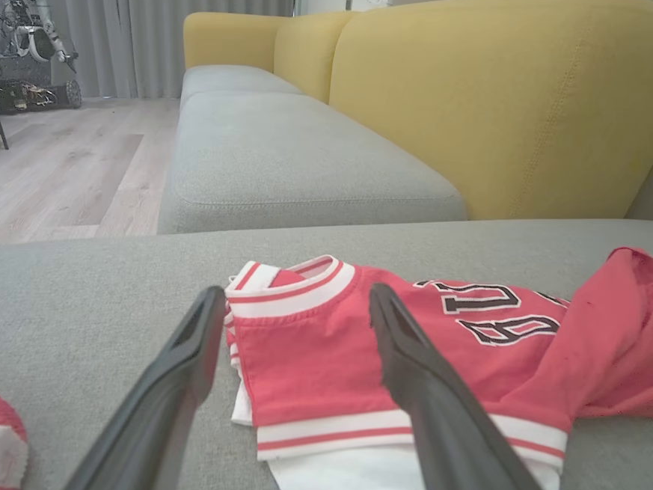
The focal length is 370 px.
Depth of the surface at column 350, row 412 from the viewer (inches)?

7.7 inches

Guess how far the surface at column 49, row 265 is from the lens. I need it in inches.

12.5 inches

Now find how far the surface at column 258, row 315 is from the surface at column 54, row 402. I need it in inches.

5.1 inches

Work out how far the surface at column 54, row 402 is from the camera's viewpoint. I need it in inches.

7.5 inches

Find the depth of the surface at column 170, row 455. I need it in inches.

2.6 inches

